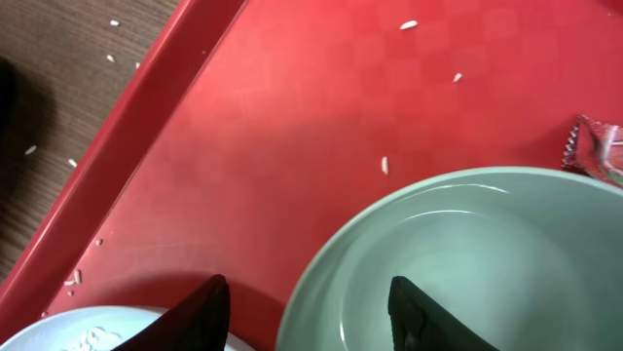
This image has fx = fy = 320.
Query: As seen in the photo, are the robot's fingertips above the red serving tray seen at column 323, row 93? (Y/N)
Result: N
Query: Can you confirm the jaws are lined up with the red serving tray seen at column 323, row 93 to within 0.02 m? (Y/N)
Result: N
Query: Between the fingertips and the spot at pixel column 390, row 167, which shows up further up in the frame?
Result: the spot at pixel column 390, row 167
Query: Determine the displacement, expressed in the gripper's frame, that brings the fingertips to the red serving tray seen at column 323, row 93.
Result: right: 0.006 m, up: 0.047 m and forward: 0.064 m
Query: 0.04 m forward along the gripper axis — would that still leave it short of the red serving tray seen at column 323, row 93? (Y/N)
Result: Y
